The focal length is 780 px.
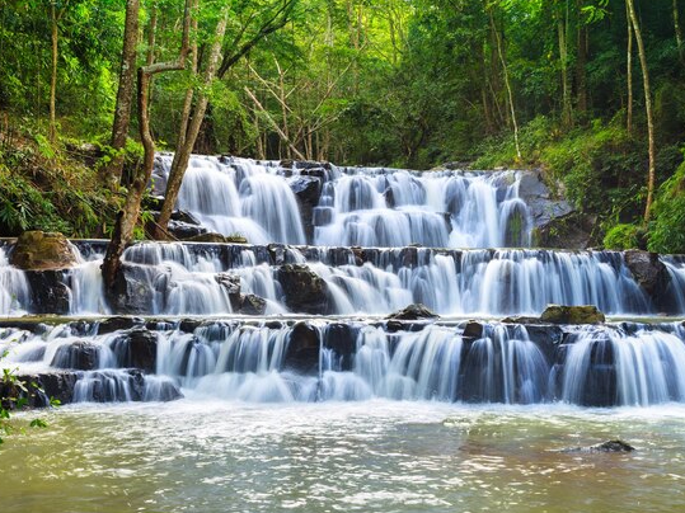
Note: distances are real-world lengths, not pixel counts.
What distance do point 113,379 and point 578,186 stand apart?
15.8 m

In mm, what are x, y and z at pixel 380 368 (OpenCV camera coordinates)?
(498, 1468, 10123)

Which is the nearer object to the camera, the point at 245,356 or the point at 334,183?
the point at 245,356

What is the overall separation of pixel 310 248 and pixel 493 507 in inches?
413

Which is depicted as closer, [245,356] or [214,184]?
[245,356]

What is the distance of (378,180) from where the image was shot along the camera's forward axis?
22.4 meters

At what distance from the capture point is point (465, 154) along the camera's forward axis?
30.2 m

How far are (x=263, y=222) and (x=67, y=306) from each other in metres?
8.10

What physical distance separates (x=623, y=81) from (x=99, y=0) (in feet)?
51.5

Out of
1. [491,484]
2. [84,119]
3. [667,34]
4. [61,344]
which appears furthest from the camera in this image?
[667,34]

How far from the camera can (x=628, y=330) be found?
1027 centimetres

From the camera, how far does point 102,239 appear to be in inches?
624

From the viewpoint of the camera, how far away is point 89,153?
17643mm

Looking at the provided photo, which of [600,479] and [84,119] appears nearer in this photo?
[600,479]

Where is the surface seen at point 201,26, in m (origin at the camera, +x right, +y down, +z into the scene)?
(-3.79, -6.21, 20.93)

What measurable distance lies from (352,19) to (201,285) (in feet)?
73.7

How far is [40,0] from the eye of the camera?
444 inches

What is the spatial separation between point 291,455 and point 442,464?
126 cm

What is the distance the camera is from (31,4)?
35.4 feet

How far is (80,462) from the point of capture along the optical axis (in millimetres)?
6010

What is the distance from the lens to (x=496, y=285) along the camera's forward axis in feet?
49.5

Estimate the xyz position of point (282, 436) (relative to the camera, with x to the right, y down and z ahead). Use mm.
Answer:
(-561, 1691, 7317)

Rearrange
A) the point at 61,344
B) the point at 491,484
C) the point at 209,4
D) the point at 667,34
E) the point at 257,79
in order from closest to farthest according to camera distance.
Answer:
the point at 491,484 < the point at 61,344 < the point at 209,4 < the point at 667,34 < the point at 257,79
